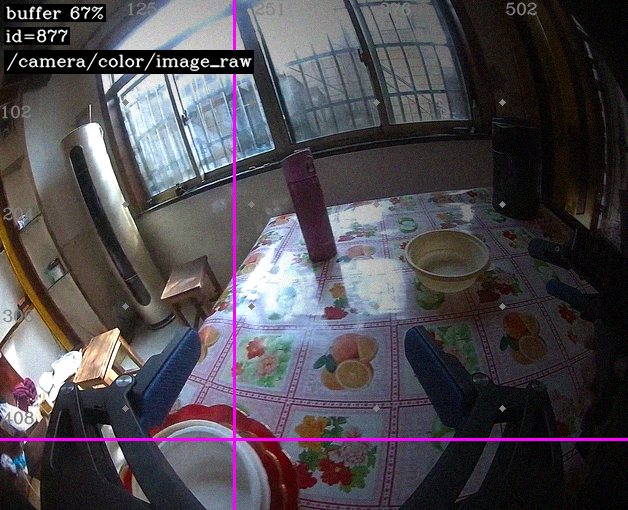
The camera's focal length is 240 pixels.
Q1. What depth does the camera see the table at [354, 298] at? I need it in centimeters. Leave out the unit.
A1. 38.0

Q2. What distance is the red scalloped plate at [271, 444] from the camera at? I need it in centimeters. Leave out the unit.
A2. 17.0

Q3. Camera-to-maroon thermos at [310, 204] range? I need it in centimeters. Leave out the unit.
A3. 45.3

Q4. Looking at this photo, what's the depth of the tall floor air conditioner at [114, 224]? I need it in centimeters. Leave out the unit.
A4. 133.6

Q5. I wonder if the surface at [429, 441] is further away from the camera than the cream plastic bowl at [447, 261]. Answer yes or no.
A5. no

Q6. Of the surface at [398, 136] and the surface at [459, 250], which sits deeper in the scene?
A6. surface at [398, 136]

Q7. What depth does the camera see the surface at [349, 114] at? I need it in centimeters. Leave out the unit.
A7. 129.8

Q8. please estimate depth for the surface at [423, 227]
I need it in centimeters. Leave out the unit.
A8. 50.5

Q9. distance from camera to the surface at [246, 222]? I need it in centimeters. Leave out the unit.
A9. 155.5

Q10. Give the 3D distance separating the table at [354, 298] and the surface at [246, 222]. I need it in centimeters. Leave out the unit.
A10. 129.1

